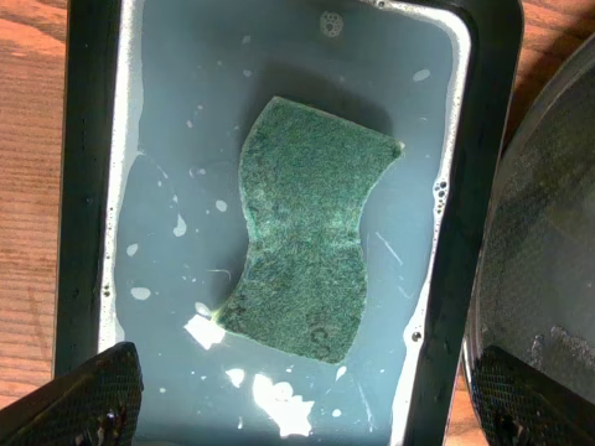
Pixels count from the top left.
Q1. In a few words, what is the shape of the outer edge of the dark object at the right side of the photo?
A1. Curved and rounded

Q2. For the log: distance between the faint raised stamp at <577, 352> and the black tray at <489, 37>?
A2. 193 millimeters

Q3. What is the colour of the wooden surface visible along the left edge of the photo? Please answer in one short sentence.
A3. The wooden surface is reddish brown.

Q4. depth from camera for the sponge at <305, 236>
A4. 193 millimeters

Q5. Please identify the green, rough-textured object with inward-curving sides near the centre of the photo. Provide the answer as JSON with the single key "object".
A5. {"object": "scouring pad"}

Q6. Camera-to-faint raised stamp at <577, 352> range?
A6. 240 millimeters

